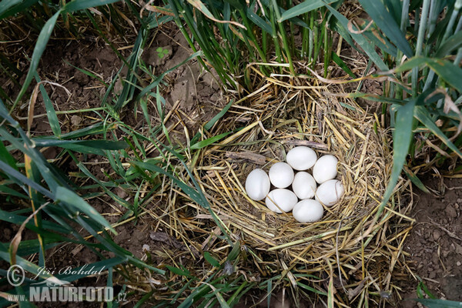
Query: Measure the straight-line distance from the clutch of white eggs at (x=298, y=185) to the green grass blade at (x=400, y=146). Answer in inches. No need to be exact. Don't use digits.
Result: Eleven inches
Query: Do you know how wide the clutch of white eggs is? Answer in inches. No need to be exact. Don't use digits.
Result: Five inches
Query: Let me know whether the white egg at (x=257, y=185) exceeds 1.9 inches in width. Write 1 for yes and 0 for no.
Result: 0
